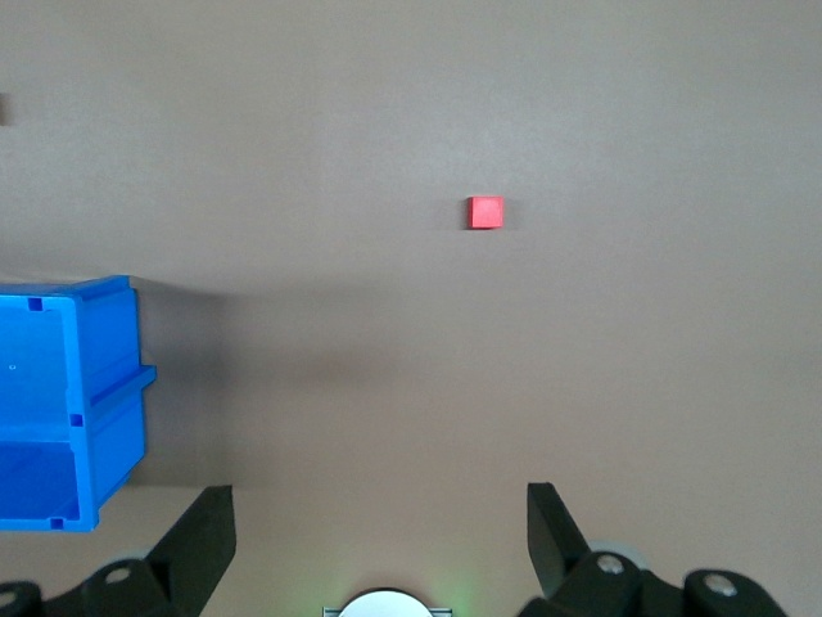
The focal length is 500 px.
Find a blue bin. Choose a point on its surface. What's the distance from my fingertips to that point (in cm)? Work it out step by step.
Where the fingertips would meet: at (381, 491), depth ≈ 16.4 cm
Blue bin: at (75, 378), depth ≈ 47.2 cm
Forward = object depth − fingertip depth = 47.2 − 16.4 = 30.8 cm
Right of the fingertips ≈ -31.4 cm
Down from the fingertips ≈ 0.5 cm
Total distance = √(forward² + right² + down²) = √(30.8² + (-31.4)² + 0.5²) = 44.0 cm
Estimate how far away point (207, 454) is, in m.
0.657
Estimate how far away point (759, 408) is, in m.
0.663
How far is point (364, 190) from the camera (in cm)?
59.5
